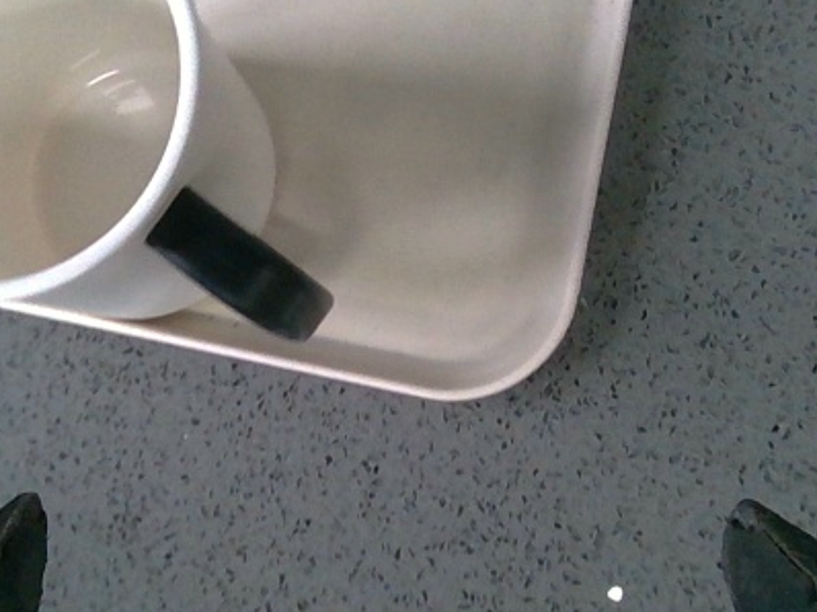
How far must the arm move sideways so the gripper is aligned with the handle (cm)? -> 2.9 to the left
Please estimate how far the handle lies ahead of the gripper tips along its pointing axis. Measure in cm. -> 8.8
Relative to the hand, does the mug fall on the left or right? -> left
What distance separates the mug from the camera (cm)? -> 26.5
